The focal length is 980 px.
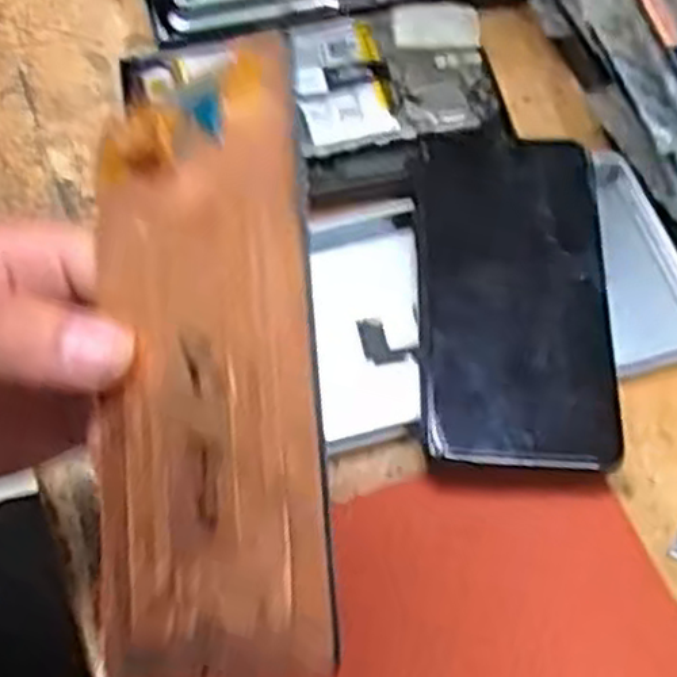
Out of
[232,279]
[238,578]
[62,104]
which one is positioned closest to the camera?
[238,578]

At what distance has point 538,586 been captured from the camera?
0.373 m

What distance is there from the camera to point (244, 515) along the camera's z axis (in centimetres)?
21.9

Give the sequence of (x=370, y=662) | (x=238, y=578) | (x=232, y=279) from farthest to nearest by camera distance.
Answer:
(x=370, y=662) → (x=232, y=279) → (x=238, y=578)

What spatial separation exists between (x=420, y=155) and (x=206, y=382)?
252 millimetres

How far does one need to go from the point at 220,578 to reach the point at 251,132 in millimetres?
109

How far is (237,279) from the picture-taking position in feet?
0.775

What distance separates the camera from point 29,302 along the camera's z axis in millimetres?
249

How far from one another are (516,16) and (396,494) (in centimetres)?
26.6

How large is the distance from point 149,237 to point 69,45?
0.915ft

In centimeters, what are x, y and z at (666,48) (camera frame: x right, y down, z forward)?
(12.7, -11.2, 41.1)

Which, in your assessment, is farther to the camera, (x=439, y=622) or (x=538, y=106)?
(x=538, y=106)

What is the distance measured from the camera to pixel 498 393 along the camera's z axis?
0.388 metres

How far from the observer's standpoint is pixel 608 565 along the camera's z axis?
1.249 ft

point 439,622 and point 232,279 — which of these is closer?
point 232,279

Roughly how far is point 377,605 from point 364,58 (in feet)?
0.845

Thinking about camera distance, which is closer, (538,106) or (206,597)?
(206,597)

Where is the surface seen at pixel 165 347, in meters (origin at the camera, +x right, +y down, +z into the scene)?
(-0.043, 0.002, 0.245)

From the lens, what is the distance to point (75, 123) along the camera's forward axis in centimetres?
47.4

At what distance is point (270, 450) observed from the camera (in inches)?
8.59

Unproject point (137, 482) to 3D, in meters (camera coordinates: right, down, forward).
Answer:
(-0.050, 0.036, 0.240)

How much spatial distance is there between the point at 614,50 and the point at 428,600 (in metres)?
0.245

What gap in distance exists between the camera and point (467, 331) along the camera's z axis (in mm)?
397
